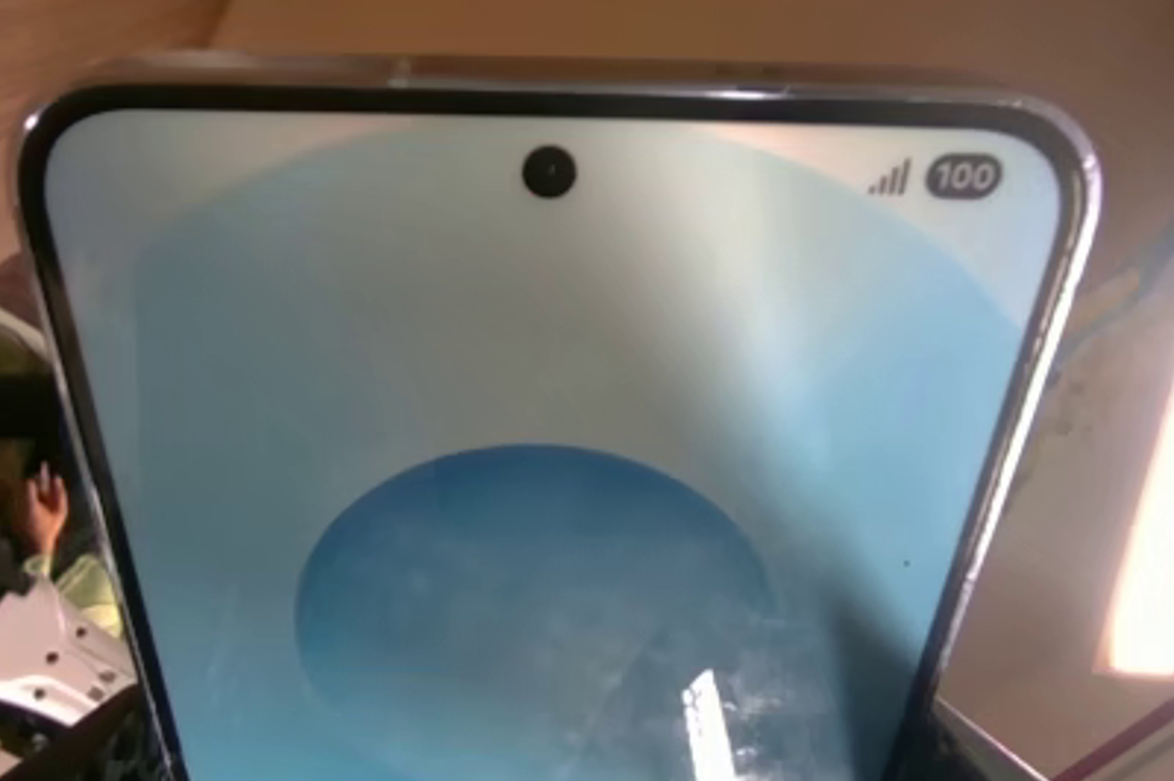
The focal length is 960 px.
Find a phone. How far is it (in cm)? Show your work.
Location: (550, 356)
Endpoints: (89, 491), (1002, 491)
Size in pixels = 1002 - 89 = 913 px
True size ~ 7.1 cm
Distance from the camera = focal length * true size / size in pixels = 960 * 7.1 / 913 = 7.5 cm
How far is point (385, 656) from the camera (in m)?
0.082
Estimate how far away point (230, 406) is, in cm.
7.2
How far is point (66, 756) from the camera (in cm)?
7.4
